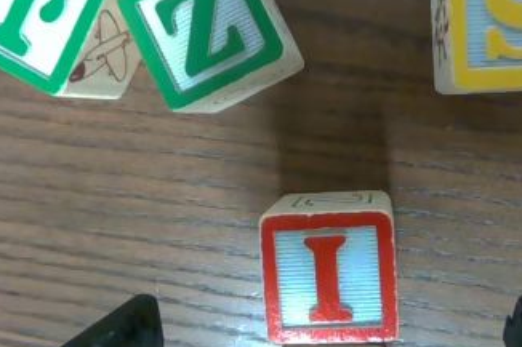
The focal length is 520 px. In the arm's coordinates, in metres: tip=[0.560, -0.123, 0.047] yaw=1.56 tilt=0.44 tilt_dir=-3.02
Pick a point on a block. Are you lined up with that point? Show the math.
Block: at (513, 7)
Where the gripper would land: (331, 296)
Offset right in the image ≈ 0.038 m
Offset up in the image ≈ 0.062 m
Image right, in the arm's axes = (cos(yaw), sin(yaw)) = (cos(1.56), sin(1.56)) = (0.011, 1.000)
Image up, in the arm's axes = (-sin(yaw), cos(yaw)) = (-1.000, 0.011)
Move = offset right × image right + offset up × image up = 0.038 × (0.011, 1.000) + 0.062 × (-1.000, 0.011) = (-0.062, 0.039) m
Goal = tip + move = (0.560, -0.123) + (-0.062, 0.039) = (0.498, -0.084) m
Length of the move = √((-0.062)² + 0.039²) = 0.073 m
Lined up (within 0.02 m)? 0.073 ≥ 0.02, so no
